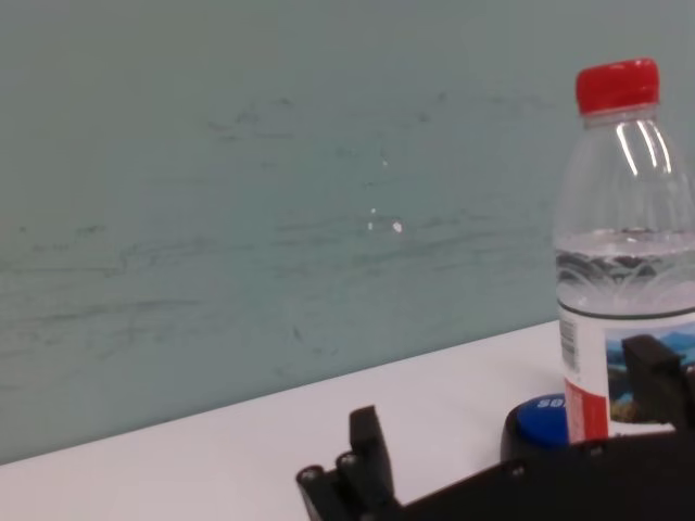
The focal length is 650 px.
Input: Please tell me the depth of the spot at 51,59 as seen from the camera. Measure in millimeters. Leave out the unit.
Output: 456
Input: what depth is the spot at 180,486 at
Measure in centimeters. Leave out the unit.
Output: 42.6
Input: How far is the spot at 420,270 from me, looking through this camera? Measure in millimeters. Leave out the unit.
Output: 597
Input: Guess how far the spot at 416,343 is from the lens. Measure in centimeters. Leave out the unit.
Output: 60.9
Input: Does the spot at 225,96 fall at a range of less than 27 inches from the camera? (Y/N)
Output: Y
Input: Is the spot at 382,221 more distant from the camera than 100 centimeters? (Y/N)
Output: N
